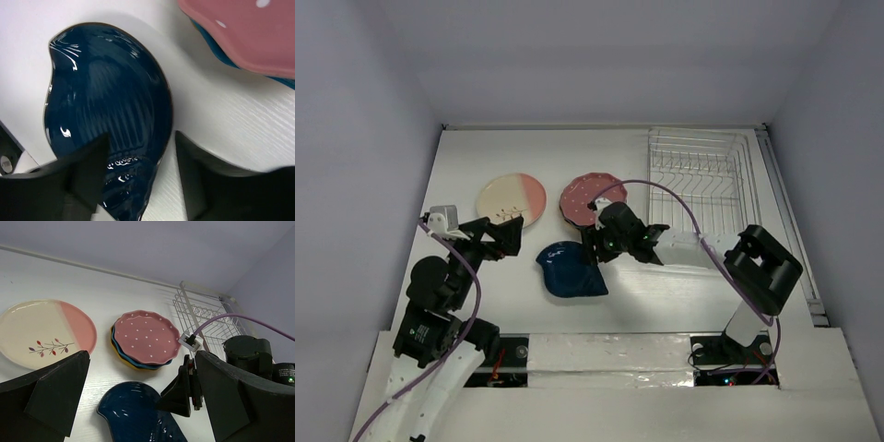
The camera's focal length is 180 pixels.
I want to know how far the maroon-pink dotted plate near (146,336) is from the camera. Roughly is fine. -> 518 millimetres
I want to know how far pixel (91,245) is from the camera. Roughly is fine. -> 634 millimetres
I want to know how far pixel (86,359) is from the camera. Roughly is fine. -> 147 millimetres
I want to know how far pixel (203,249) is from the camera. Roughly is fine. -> 758 millimetres
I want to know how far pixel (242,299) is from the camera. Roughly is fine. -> 938 millimetres
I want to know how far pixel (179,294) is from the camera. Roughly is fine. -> 818 millimetres
